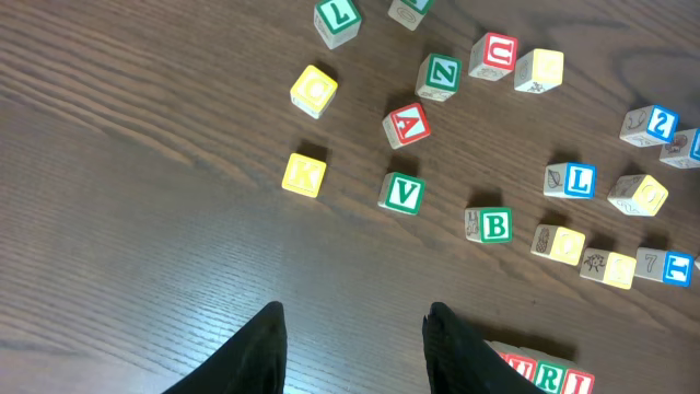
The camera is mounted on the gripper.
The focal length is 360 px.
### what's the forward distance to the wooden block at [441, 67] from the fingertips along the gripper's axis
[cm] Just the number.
25.7

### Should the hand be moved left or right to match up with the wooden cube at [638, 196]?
right

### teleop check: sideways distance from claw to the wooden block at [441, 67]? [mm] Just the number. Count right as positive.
77

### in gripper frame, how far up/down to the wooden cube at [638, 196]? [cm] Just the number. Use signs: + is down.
7.3

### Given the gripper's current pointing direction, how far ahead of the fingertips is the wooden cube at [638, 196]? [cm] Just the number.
22.9

